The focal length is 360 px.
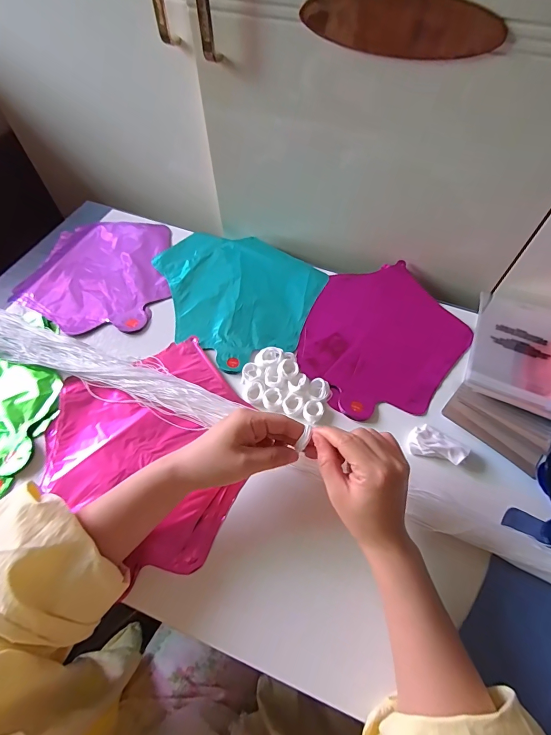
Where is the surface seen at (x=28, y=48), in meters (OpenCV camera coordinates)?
(-0.557, -0.721, 0.831)

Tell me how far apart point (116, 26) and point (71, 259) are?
85.4 cm

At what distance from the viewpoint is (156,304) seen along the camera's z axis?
0.524 metres

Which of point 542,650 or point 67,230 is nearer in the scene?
point 542,650

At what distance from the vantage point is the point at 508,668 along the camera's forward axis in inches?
12.00

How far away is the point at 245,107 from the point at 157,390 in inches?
16.94

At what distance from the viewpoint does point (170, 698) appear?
0.413 metres

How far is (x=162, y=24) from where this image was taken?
1.408ft

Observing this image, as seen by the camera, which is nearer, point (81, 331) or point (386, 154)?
point (81, 331)

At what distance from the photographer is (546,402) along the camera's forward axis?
1.481ft

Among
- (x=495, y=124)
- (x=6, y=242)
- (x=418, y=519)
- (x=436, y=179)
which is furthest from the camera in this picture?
(x=6, y=242)

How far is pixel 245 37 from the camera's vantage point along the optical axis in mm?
409

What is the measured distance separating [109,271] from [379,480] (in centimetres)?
49.7

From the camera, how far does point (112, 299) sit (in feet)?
1.717

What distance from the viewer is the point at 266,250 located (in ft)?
1.931

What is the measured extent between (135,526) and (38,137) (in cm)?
90.7

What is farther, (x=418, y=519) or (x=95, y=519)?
(x=418, y=519)

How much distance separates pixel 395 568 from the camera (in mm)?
284

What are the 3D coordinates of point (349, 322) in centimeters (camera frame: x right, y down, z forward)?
(10.4, -6.3, 49.7)

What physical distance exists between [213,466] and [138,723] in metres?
0.337

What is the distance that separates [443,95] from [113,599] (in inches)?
32.14

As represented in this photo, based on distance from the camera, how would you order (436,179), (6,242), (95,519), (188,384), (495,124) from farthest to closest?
(6,242) → (436,179) → (495,124) → (188,384) → (95,519)

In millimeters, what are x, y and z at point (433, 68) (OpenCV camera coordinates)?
(256, -482, 570)
